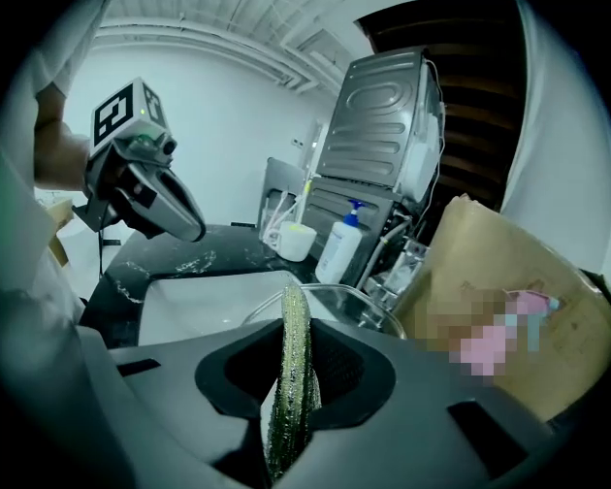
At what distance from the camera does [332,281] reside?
32.1 cm

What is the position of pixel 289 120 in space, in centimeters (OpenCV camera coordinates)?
(-22.6, -181.9, 177.0)

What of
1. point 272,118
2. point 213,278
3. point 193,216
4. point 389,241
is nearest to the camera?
point 193,216

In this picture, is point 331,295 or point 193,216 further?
point 331,295

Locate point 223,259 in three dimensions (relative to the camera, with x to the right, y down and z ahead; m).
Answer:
(-0.182, 0.033, 0.299)

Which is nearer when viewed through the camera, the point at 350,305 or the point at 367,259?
the point at 350,305

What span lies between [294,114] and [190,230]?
8.262 ft

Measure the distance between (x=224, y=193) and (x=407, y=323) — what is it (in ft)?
6.953

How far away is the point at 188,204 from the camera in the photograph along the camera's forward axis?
147mm

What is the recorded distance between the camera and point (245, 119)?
1464 millimetres

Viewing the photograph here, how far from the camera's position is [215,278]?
261 mm

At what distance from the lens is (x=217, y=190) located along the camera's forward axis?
165.2cm

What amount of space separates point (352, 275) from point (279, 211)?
1.385 feet

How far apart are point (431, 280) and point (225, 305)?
411 mm

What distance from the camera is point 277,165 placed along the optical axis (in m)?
1.834

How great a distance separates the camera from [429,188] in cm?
62.9

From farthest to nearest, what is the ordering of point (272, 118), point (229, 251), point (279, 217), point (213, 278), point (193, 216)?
point (272, 118), point (279, 217), point (229, 251), point (213, 278), point (193, 216)

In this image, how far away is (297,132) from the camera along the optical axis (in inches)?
75.51

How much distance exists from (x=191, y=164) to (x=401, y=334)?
218.7 cm

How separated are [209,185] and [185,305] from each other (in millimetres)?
1880

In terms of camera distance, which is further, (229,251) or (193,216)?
(229,251)

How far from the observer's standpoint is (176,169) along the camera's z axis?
1258 mm

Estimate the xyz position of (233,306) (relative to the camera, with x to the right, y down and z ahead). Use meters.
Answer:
(-0.152, 0.130, 0.276)
